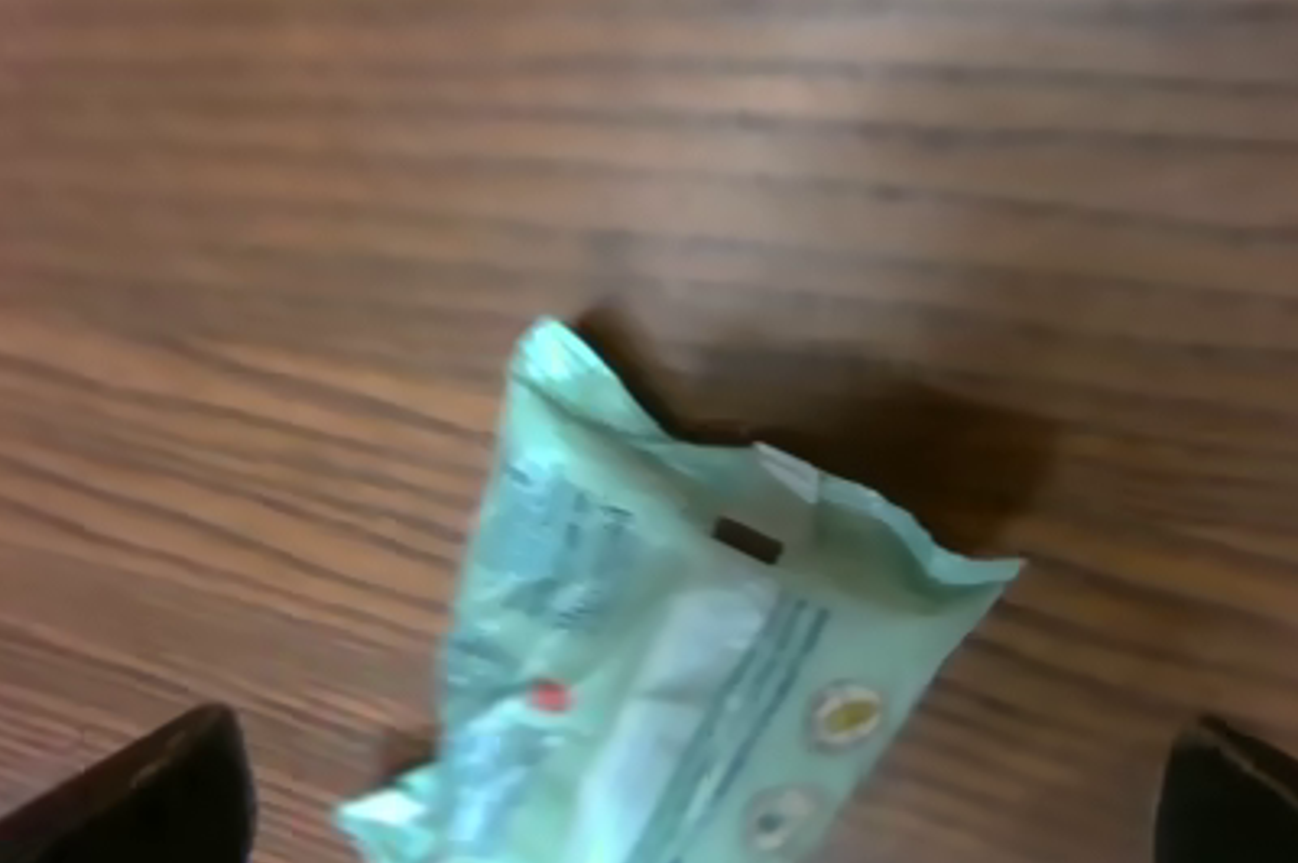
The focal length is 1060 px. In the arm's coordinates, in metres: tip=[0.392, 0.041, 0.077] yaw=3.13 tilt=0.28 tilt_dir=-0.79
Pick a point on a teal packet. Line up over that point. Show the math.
Teal packet: at (718, 611)
Going straight down, the gripper lands at: (756, 595)
Gap right in the picture ≈ -0.004 m
Gap up in the picture ≈ -0.002 m
Picture right, in the arm's axes = (cos(yaw), sin(yaw)) = (cos(3.13), sin(3.13)) = (-1.000, 0.012)
Picture up, in the arm's axes = (-sin(yaw), cos(yaw)) = (-0.012, -1.000)
Move = gap right * picture right + gap up * picture up = -0.004 * (-1.000, 0.012) + (-0.002) * (-0.012, -1.000) = (0.004, 0.002) m
Goal = tip + move = (0.392, 0.041) + (0.004, 0.002) = (0.396, 0.043) m
Length of the move = sqrt(0.004^2 + 0.002^2) = 0.004 m
Lined up already (within 0.02 m)? 0.004 < 0.02, so yes
